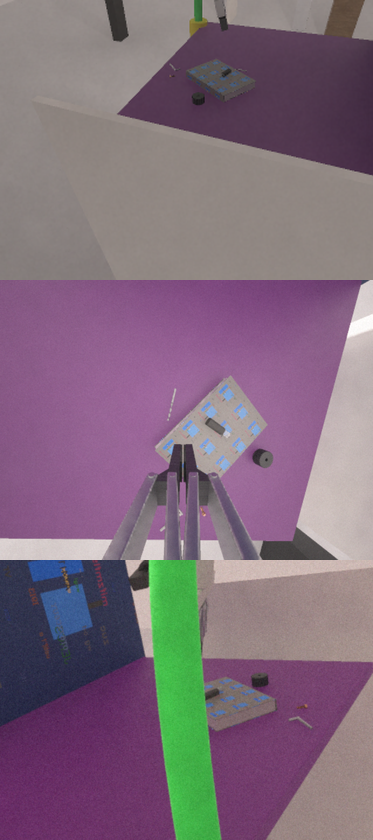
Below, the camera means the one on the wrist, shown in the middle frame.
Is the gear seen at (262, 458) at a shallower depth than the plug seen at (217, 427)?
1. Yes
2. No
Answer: 2
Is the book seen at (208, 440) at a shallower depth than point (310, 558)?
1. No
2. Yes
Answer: 2
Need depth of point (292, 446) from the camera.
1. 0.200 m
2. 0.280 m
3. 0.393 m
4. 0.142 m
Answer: 3
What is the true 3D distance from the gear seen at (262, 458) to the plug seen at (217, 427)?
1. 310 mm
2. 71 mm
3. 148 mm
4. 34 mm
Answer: 3
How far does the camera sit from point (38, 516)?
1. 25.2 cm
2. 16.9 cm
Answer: 1
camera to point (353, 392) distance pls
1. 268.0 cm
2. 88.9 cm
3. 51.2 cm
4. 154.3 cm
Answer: 3
